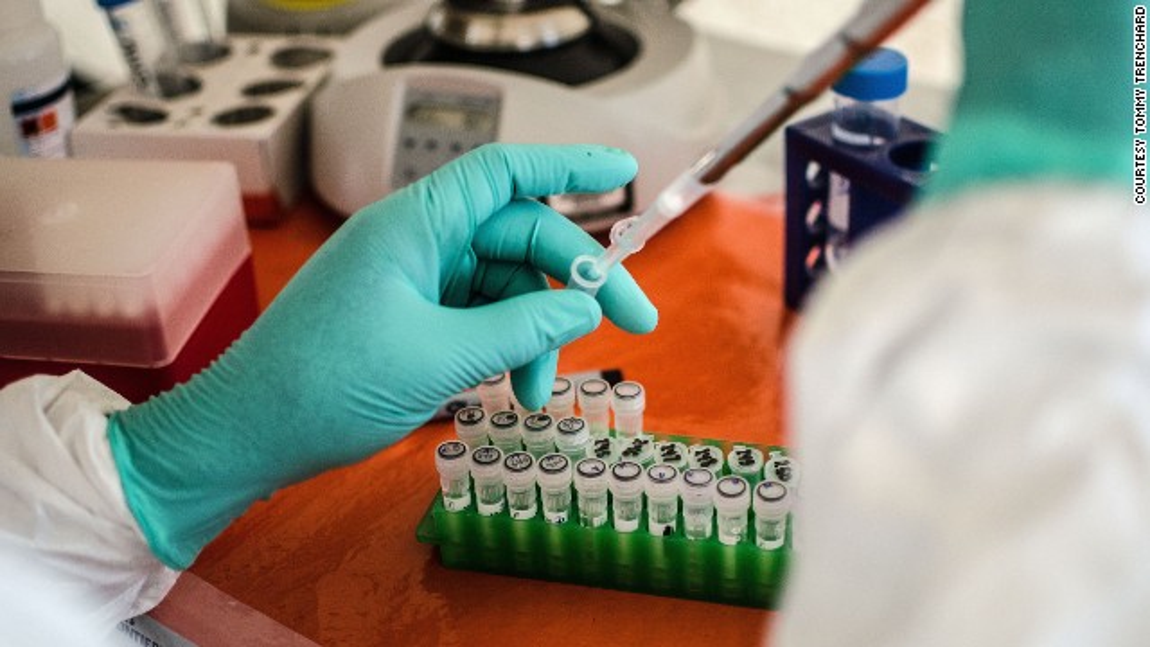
Query: Estimate how far from the lens the sample tube located at (732, 509) is. Measure in inches. Just the number.
Result: 30
Query: At what distance from the camera does the small plastic tube located at (556, 487) appear in inches? Just the number.
Result: 31
Query: Need to know if the teal latex glove located at (378, 340) is further from the camera than the blue container lid located at (875, 78). Return a boolean.
Result: False
Query: Depth estimate for the point at (509, 520), please. Measure in inches. Just the number.
Result: 31
Query: Ranking the green test tube rack and the clear plastic vial located at (861, 132) by distance from the camera, which comes out farther?
Result: clear plastic vial
Query: Tell me the distance from the camera to the point at (574, 11). Measure in inches. Just the number.
Result: 41
